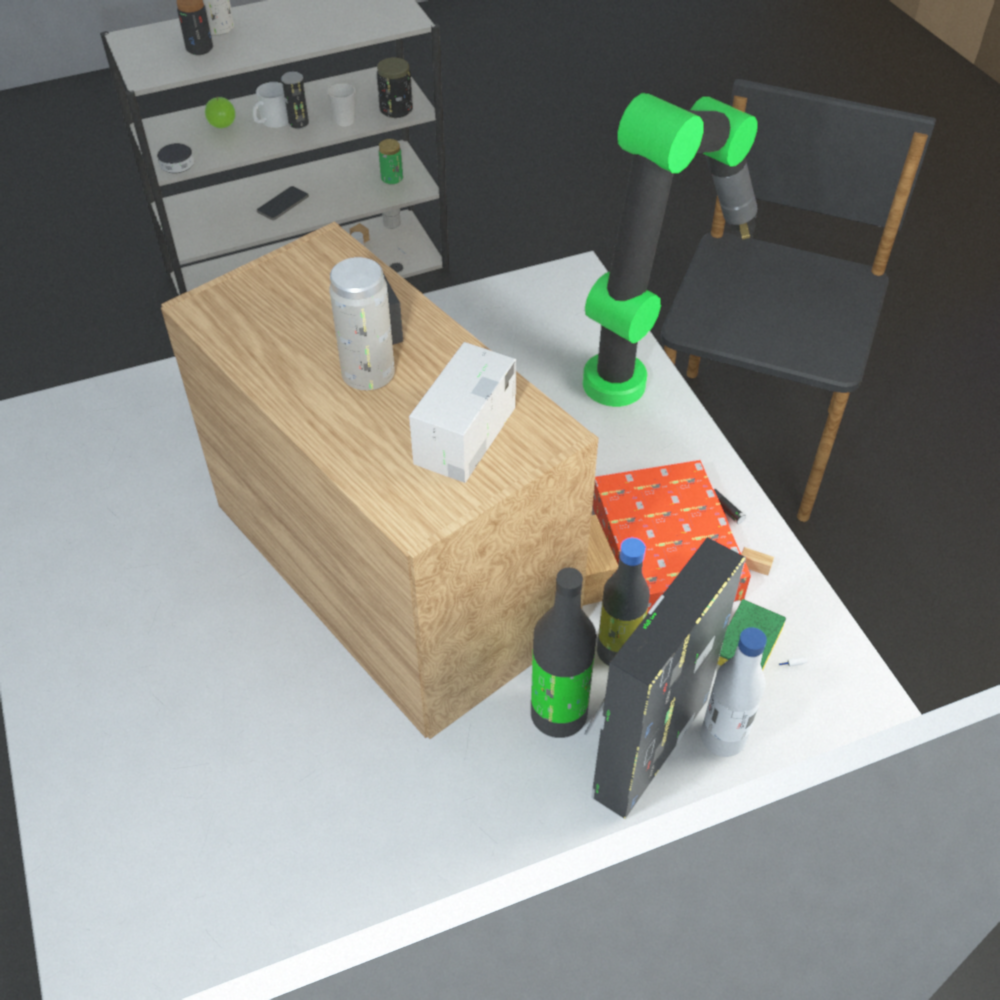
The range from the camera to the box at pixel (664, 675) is 1.23 m.
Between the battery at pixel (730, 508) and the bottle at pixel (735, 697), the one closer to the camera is the bottle.
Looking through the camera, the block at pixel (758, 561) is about 1.66 m away.
